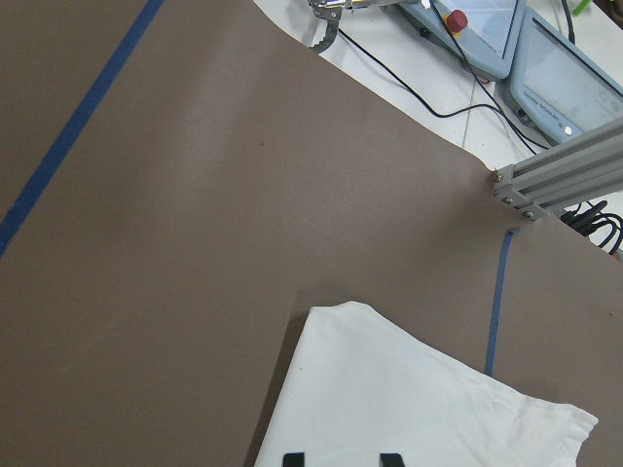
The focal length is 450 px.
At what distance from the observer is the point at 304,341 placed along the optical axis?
0.34 metres

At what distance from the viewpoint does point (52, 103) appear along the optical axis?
0.30m

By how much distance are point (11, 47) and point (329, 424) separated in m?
0.34

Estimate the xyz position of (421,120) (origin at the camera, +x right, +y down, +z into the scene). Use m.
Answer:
(0.150, -0.159, 0.619)

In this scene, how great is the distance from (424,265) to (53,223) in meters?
0.30

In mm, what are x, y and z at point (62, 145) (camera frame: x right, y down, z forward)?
(-162, -59, 295)

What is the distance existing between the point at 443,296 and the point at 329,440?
16.8 centimetres

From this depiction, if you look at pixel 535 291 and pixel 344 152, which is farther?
pixel 535 291

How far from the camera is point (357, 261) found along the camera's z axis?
1.253 ft

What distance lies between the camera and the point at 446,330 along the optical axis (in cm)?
40.9

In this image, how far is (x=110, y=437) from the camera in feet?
0.87

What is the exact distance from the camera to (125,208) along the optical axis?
30.3 centimetres

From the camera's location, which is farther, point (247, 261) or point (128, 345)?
point (247, 261)

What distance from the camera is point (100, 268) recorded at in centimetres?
28.7

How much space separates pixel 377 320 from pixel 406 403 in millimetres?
70

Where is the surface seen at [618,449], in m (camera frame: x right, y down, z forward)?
(0.328, 0.229, 0.480)

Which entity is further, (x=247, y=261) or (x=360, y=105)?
(x=360, y=105)

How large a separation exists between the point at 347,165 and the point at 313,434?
221 millimetres

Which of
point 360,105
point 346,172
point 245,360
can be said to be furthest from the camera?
point 360,105

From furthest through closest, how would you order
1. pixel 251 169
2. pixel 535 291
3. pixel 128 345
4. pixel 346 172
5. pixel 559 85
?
pixel 559 85 → pixel 535 291 → pixel 346 172 → pixel 251 169 → pixel 128 345

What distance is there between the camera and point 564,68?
0.78m

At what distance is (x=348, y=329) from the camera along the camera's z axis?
0.36 m

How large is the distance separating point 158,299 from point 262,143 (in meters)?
0.15
